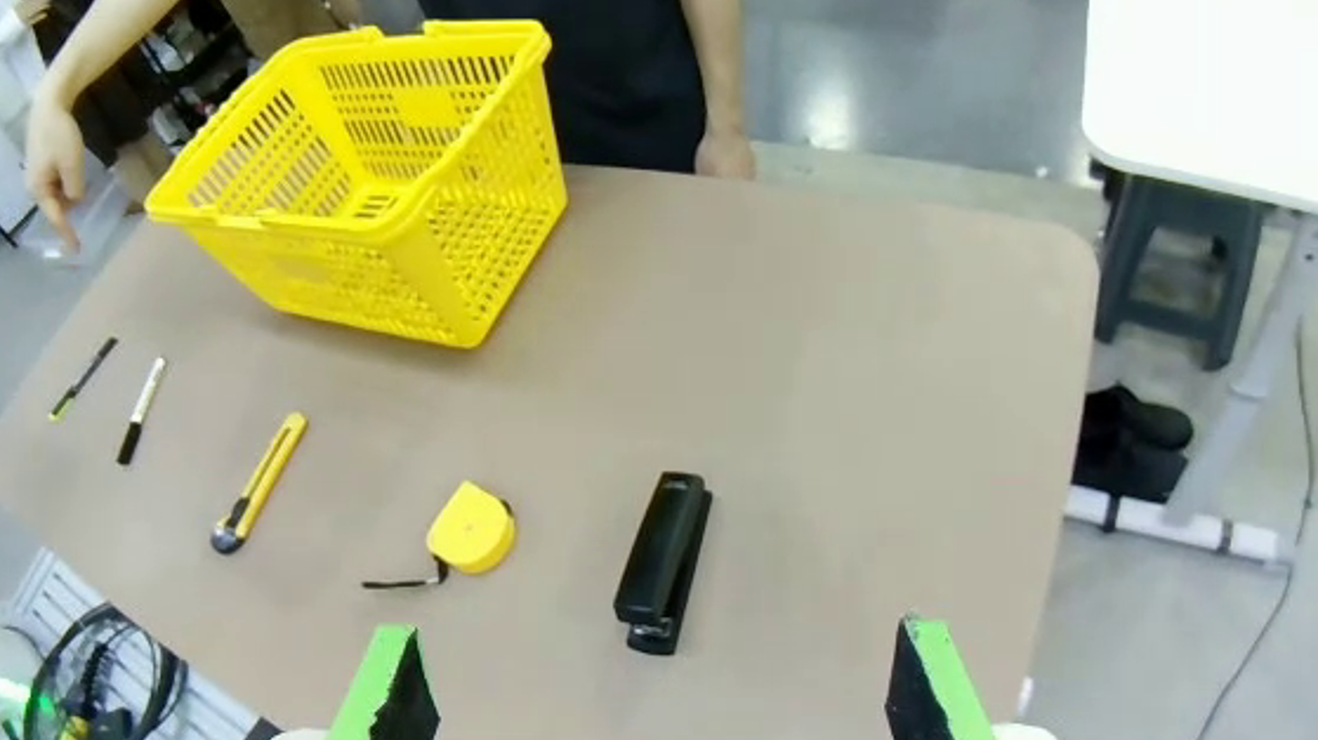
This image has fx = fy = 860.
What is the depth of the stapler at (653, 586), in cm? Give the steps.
Real size ~ 11.9 cm
Edge pixels: (638, 649), (682, 473)
Size in the image = sqrt((682 - 638)**2 + (649 - 473)**2) = 181 px
Distance from the camera = focal length * real size / size in the image = 860 * 11.9 / 181 = 56.5 cm
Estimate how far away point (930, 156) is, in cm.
205.5
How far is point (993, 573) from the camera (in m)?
0.510
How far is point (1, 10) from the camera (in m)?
1.580
